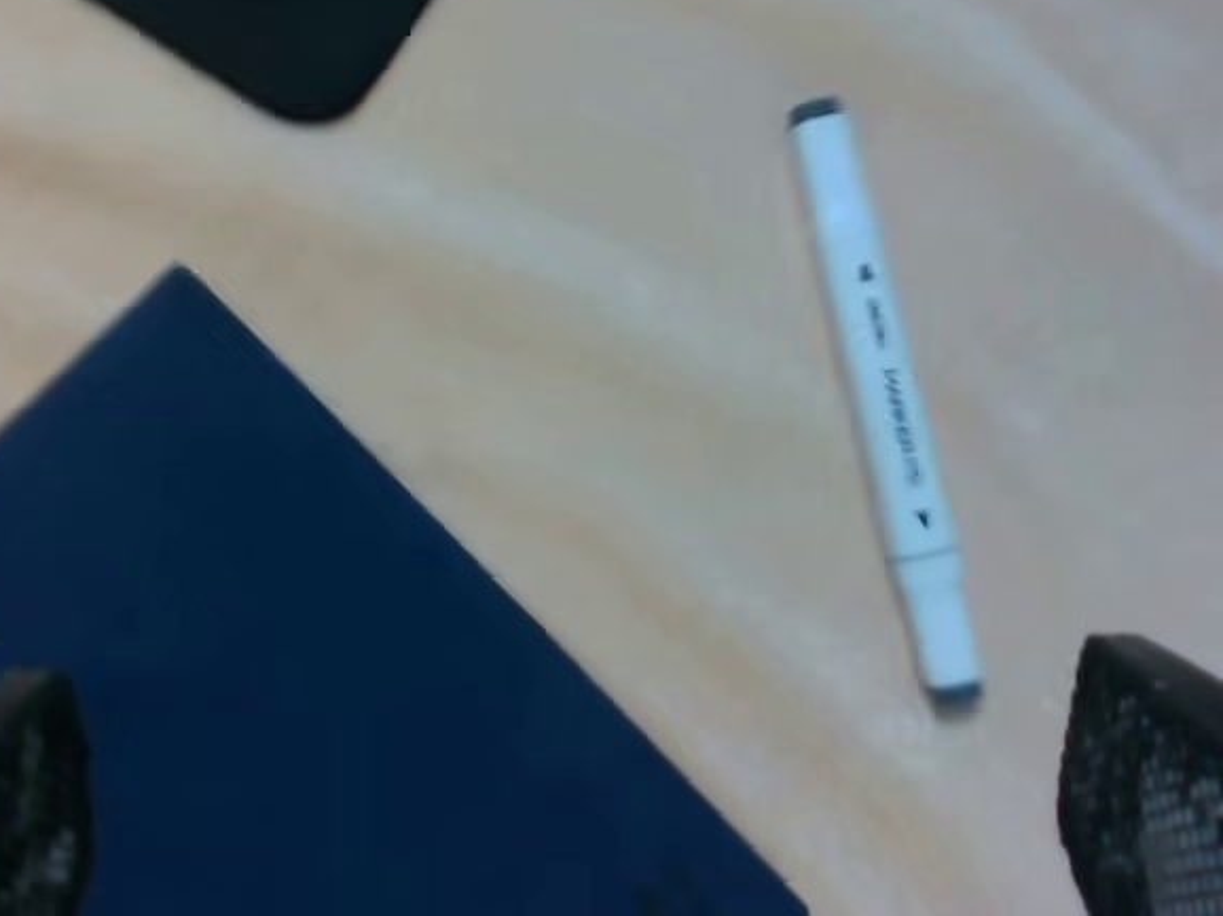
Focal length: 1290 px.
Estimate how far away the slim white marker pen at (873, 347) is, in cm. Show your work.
Physical size ≈ 15.5 cm
Opposite edges: (815, 99), (959, 705)
Apparent size = sqrt((959 - 815)^2 + (705 - 99)^2) = 623 px
Distance = focal length * physical size / apparent size = 1290 * 15.5 / 623 = 32.1 cm
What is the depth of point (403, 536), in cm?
29.5
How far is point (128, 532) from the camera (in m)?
0.291
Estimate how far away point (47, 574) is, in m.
0.289
